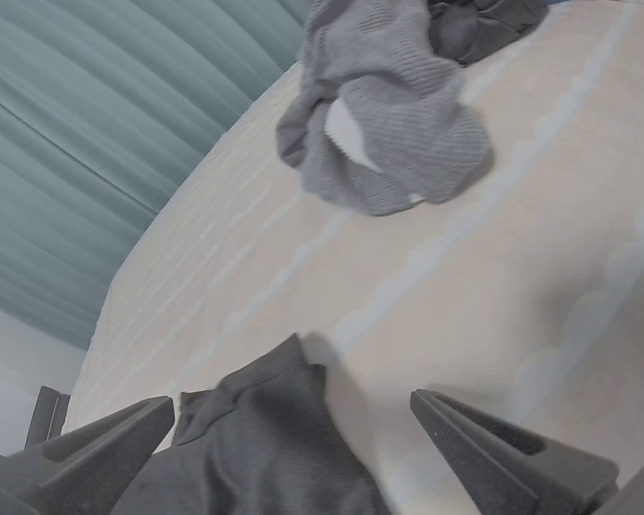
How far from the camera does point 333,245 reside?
7.19 inches

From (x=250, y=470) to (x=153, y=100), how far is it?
1457 millimetres

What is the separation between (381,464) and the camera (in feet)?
0.296

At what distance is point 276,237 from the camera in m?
0.238

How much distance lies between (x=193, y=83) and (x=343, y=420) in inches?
56.00

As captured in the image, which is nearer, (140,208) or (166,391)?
(166,391)

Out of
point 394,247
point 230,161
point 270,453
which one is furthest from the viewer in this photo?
point 230,161

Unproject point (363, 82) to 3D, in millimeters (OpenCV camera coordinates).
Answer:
(28, -108, 145)

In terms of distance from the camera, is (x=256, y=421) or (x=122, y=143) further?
(x=122, y=143)

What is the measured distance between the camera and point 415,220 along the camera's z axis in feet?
0.497

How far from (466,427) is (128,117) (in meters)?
1.530

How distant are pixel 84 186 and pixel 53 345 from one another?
152.6 cm

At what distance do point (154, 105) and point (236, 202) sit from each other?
1.137m

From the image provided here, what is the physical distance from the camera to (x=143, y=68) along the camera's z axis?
2.903 ft

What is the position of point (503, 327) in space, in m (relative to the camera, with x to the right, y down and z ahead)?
(0.075, 0.028, 0.095)

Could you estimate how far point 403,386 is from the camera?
0.346 ft

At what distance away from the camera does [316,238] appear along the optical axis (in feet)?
0.652

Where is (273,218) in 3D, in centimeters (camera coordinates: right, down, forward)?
(-4.9, -4.0, 26.1)

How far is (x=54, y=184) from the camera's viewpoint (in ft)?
3.053

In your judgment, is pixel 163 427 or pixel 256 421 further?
pixel 256 421

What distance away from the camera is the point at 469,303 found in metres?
0.109

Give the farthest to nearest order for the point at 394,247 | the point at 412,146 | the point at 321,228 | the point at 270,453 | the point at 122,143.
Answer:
the point at 122,143
the point at 321,228
the point at 394,247
the point at 412,146
the point at 270,453

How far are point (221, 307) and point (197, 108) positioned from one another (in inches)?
49.71
